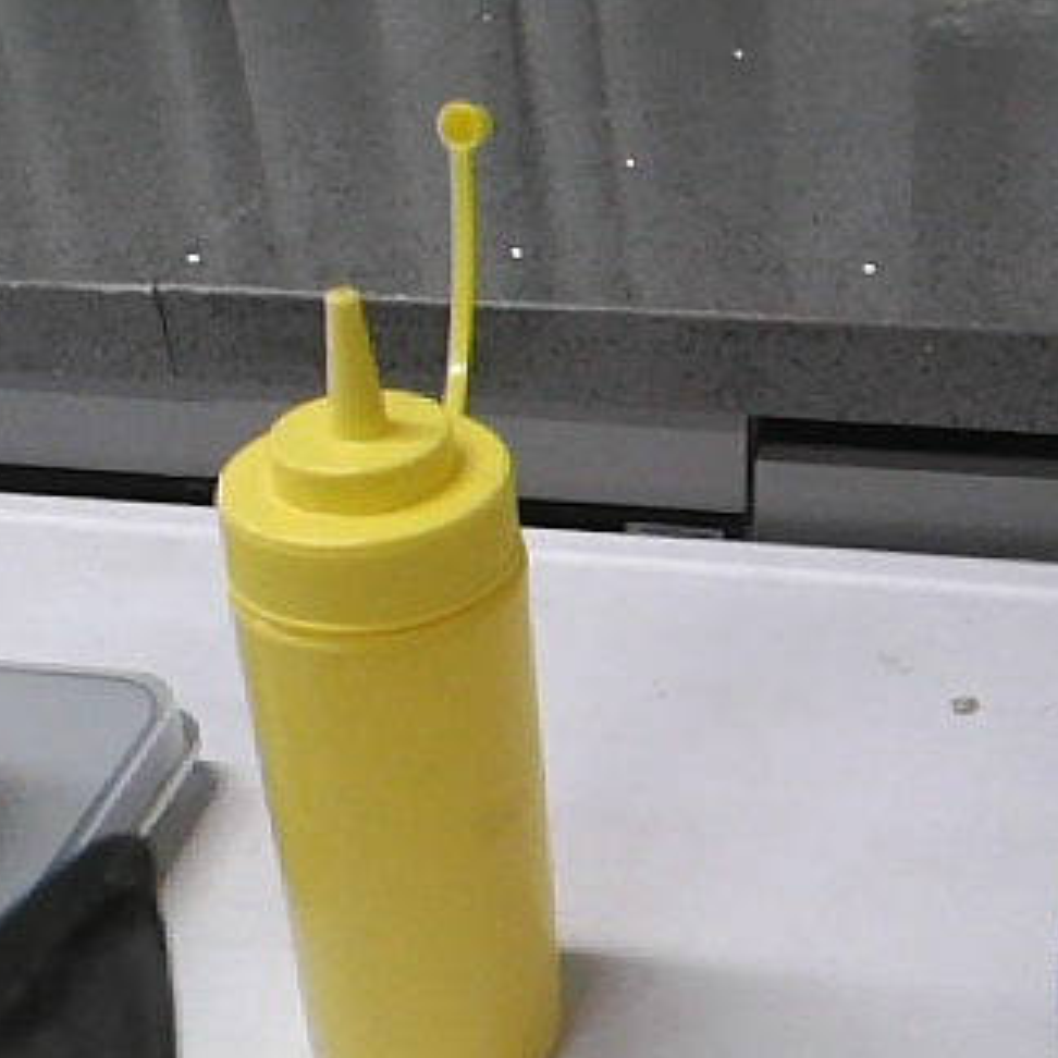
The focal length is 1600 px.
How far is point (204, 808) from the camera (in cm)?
49.0
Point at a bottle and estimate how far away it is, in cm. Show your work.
Pixel: (370, 511)
Edges: (240, 634), (526, 609)
Size in the image = √((526 - 240)² + (634 - 609)²) = 287 px
Actual size ≈ 5.9 cm
Depth = focal length · actual size / size in the image = 1600 · 5.9 / 287 = 32.9 cm
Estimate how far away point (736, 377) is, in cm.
57.4
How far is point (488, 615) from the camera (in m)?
0.327
